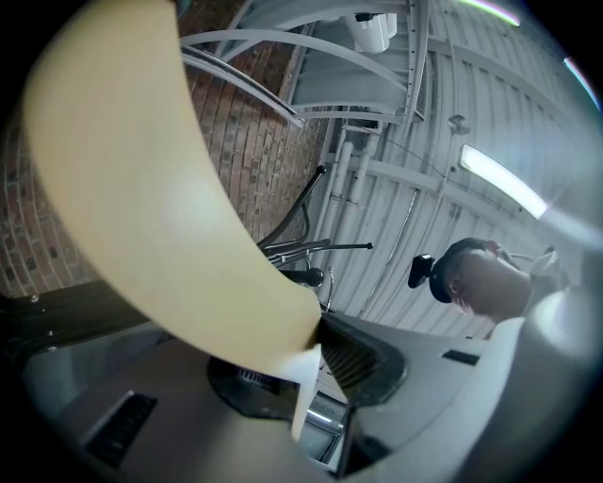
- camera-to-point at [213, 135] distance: 0.44 meters
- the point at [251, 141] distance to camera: 0.61 meters
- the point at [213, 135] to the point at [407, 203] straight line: 1.66 meters
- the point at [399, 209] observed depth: 1.30 meters
